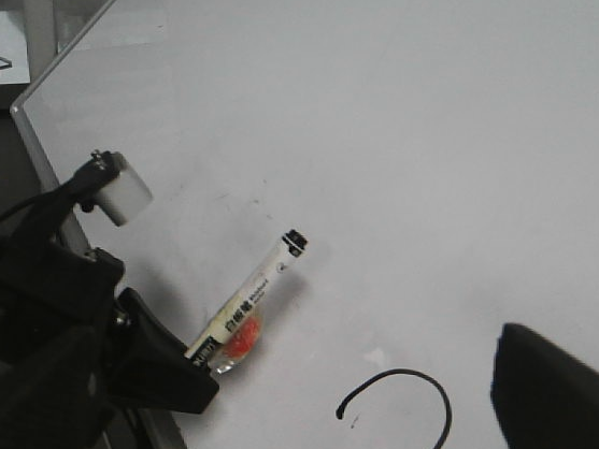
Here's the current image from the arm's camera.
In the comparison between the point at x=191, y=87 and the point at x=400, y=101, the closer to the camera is the point at x=400, y=101.
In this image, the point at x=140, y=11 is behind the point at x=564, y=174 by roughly 38.2cm.
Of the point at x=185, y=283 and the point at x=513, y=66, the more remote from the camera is the point at x=185, y=283.
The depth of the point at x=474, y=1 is 38.4cm.
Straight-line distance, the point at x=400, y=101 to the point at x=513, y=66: 7.7cm.
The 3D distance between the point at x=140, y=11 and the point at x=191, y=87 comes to 21.6cm.
